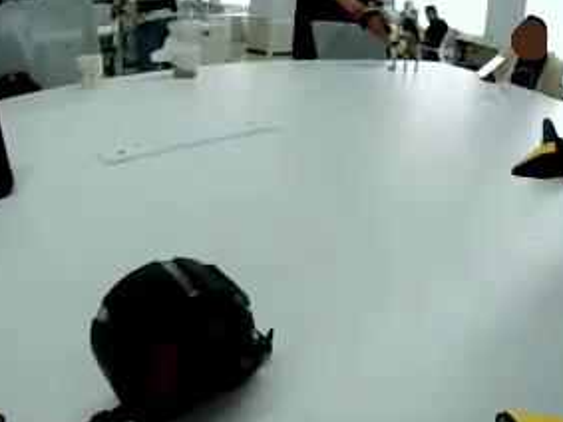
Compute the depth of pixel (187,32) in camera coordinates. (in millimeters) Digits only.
1034
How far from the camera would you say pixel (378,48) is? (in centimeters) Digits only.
174.0
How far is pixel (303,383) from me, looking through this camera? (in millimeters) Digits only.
256
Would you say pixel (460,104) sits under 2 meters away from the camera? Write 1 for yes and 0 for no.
1
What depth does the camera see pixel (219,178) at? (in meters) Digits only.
0.520
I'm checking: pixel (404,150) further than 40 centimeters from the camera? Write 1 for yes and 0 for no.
1
